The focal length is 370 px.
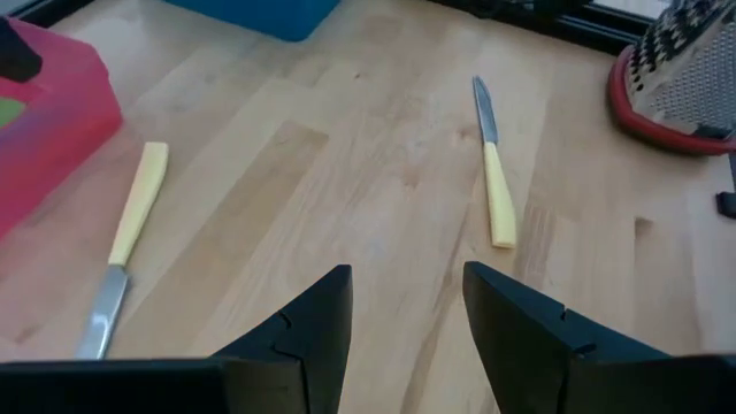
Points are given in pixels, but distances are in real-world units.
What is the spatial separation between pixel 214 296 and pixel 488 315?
221mm

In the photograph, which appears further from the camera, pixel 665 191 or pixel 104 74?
pixel 665 191

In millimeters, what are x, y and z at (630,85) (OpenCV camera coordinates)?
(264, -127, 374)

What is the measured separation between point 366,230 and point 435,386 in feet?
0.403

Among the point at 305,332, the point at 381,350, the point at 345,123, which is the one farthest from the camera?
the point at 345,123

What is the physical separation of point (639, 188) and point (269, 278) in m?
0.340

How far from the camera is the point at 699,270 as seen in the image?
0.299 m

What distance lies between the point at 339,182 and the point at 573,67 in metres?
0.326

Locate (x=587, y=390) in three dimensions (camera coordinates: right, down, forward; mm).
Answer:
(32, 27, 55)

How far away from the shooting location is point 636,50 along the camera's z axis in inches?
15.33

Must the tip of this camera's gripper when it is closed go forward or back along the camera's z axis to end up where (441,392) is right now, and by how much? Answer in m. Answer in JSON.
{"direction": "forward", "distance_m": 0.127}

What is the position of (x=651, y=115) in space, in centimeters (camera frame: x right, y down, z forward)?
(27.1, -9.2, 35.6)

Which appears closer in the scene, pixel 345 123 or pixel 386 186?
pixel 386 186

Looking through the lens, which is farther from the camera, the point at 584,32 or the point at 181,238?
the point at 584,32

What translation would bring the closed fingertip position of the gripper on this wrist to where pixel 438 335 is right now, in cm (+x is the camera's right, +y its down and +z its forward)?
(3.7, 6.7, 14.7)

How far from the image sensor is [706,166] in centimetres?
36.4

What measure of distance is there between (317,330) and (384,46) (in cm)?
42.4

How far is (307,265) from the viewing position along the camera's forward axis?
0.278m

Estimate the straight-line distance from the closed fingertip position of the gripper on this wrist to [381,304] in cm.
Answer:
16.3

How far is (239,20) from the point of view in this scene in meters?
0.425

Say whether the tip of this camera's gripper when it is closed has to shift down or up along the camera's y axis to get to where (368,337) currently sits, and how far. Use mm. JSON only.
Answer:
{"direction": "down", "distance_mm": 67}

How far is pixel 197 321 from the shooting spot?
0.249 meters

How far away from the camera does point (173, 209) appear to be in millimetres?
294

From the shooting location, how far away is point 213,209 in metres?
0.297

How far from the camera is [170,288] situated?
0.260m

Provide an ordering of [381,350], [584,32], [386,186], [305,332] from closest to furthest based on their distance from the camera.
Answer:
[305,332]
[381,350]
[386,186]
[584,32]

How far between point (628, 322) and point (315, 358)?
29.2 cm
